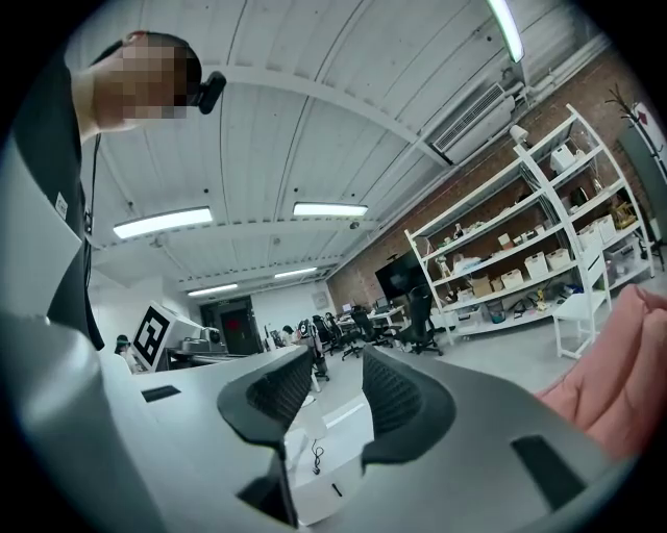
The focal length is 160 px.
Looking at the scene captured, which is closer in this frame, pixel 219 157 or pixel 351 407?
pixel 351 407

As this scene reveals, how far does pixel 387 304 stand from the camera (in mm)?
3705

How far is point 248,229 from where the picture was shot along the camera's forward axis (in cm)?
251.1

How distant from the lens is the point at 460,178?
2158 millimetres

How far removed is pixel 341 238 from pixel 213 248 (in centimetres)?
309.5

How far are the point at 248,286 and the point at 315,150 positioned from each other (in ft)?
14.27

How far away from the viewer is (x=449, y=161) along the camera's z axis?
2.13 metres

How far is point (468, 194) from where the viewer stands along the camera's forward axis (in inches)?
83.17

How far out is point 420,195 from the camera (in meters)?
2.83

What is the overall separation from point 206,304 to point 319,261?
4.31m

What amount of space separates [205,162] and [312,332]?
3141 millimetres

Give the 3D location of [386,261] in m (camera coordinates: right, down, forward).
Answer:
(1.298, -0.202, 4.038)

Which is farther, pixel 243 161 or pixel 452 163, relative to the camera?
pixel 452 163

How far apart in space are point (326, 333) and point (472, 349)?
4070 millimetres

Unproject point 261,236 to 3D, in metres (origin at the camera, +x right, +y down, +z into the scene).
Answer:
(-1.526, -0.659, 2.948)

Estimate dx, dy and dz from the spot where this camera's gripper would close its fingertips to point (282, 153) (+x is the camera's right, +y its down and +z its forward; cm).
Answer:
(-63.4, -143.3, 145.8)

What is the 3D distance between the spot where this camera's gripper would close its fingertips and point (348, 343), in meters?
4.15

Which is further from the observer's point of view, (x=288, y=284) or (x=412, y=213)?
(x=288, y=284)

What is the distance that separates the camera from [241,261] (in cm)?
356.2

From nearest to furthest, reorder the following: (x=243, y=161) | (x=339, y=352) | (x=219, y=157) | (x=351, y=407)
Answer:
(x=351, y=407) → (x=219, y=157) → (x=243, y=161) → (x=339, y=352)

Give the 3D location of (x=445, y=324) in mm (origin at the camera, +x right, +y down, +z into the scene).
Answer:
(1774, 897, 2198)

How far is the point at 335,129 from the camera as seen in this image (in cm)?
147.0

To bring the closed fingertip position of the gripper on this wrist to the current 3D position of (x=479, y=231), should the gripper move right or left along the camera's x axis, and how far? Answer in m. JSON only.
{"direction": "right", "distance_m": 1.960}

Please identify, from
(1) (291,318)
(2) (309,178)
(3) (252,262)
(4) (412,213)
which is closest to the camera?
(2) (309,178)

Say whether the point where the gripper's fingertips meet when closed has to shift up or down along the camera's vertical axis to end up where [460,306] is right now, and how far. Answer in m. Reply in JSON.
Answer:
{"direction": "down", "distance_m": 0.512}

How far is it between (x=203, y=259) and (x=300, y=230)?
2248 mm

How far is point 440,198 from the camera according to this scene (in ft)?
8.44
